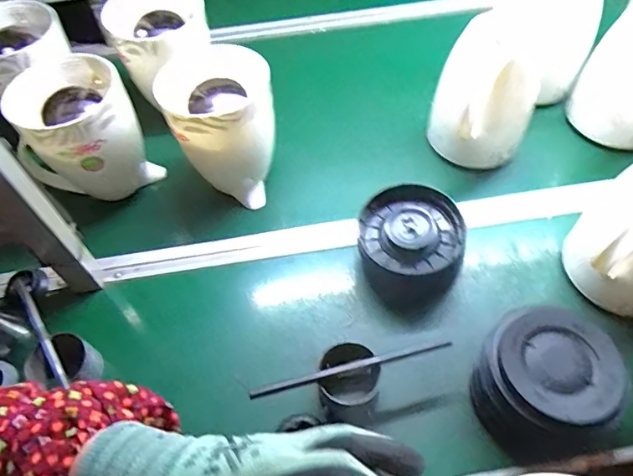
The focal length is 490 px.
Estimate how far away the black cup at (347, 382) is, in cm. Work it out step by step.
Edges: (348, 342), (348, 407)
Real size ≈ 7.3 cm
Apparent size = 407 - 342 = 65 px
Distance from the camera = focal length · real size / apparent size = 490 · 7.3 / 65 = 55.0 cm
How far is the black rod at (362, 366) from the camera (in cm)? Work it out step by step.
Edges: (249, 394), (448, 341)
Real size ≈ 22.2 cm
Apparent size = √((448 - 249)² + (394 - 341)²) = 206 px
Distance from the camera = focal length · real size / apparent size = 490 · 22.2 / 206 = 52.8 cm
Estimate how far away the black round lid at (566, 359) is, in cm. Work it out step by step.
Edges: (488, 366), (625, 367)
Real size ≈ 14.3 cm
Apparent size = √((625 - 488)² + (367 - 366)²) = 137 px
Distance from the camera = focal length · real size / apparent size = 490 · 14.3 / 137 = 51.1 cm
